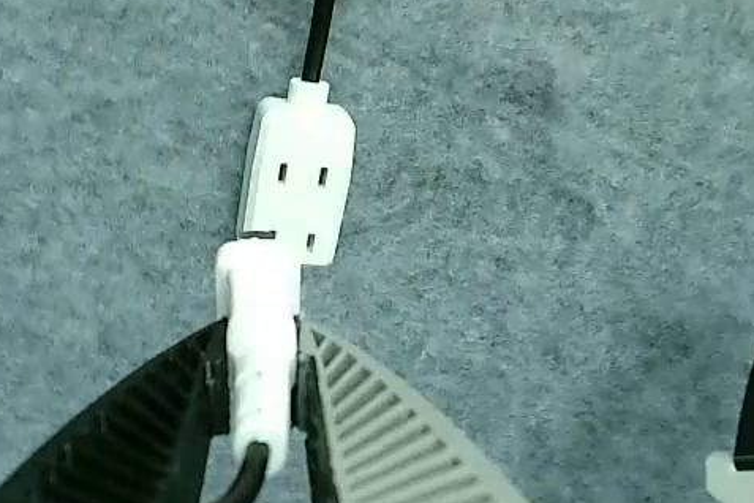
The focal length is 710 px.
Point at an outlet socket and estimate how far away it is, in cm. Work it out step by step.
Position in the image: (297, 177)
Endpoints: (245, 162), (350, 178)
Span in the image = √((350 − 245)² + (178 − 162)²) = 106 px
True span ≈ 3.1 cm
Distance from the camera = focal length × true span / span in the image = 710 × 3.1 / 106 = 20.8 cm
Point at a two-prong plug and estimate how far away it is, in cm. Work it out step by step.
Position in the image: (258, 356)
Endpoints: (226, 357), (296, 359)
Span in the image = √((296 − 226)² + (359 − 357)²) = 70 px
True span ≈ 1.2 cm
Distance from the camera = focal length × true span / span in the image = 710 × 1.2 / 70 = 12.2 cm
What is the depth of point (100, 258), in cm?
23.5
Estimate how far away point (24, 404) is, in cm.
25.1
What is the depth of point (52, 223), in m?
0.230
